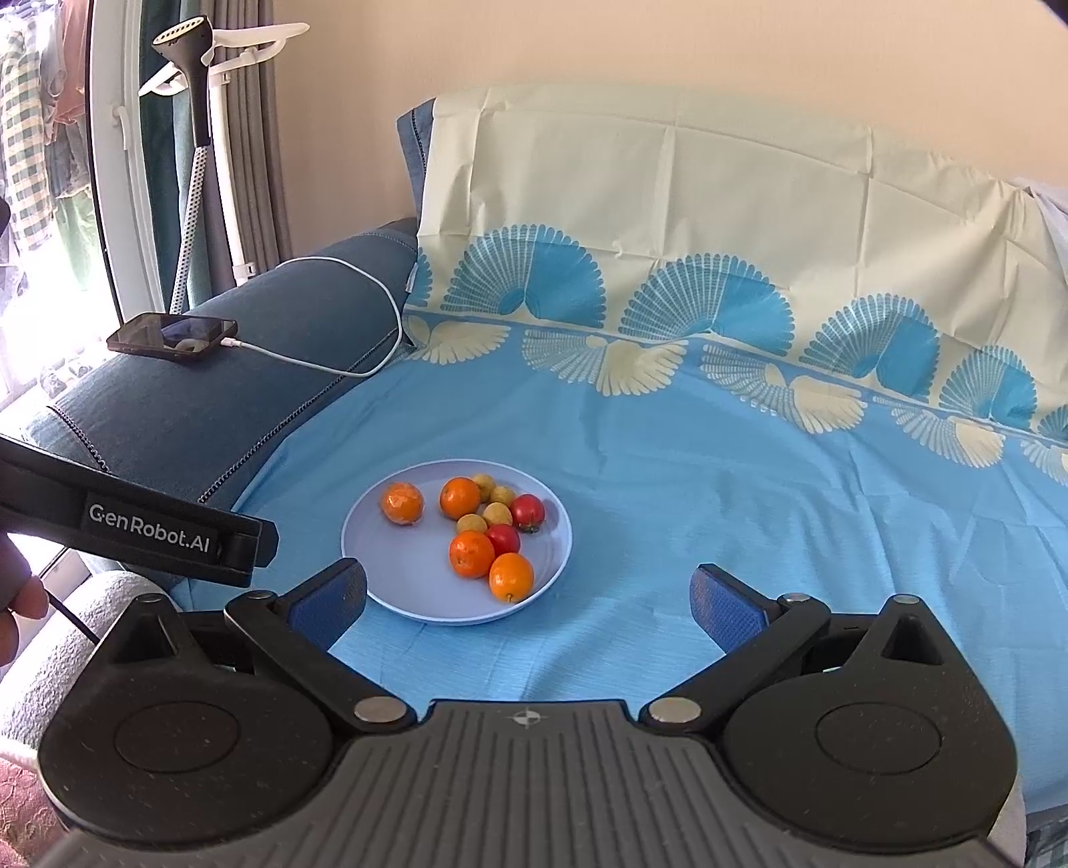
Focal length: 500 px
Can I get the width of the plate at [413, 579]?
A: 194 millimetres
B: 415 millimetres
A
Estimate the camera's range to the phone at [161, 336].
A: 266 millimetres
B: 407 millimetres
B
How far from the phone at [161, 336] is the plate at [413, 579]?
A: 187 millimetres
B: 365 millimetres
B
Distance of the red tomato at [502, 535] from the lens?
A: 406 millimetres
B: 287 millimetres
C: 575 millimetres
A
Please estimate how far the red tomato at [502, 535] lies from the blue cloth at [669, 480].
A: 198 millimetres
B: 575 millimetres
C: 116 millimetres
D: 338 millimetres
A
